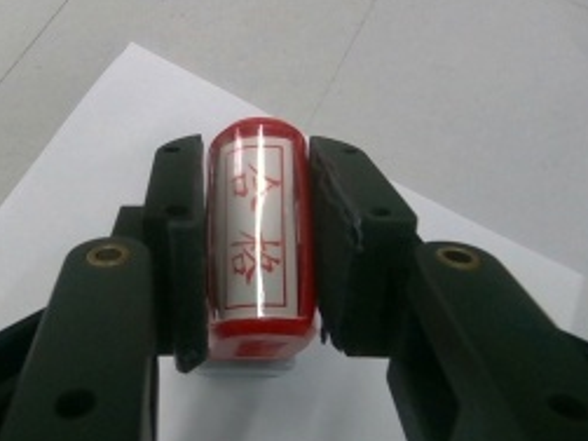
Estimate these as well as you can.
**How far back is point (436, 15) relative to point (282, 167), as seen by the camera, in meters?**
approximately 0.078 metres

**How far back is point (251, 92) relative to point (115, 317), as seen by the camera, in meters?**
approximately 0.096 metres

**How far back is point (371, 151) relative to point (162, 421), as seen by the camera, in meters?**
approximately 0.040 metres

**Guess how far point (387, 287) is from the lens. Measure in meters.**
approximately 0.089 metres

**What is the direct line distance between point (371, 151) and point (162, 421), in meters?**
approximately 0.098 metres

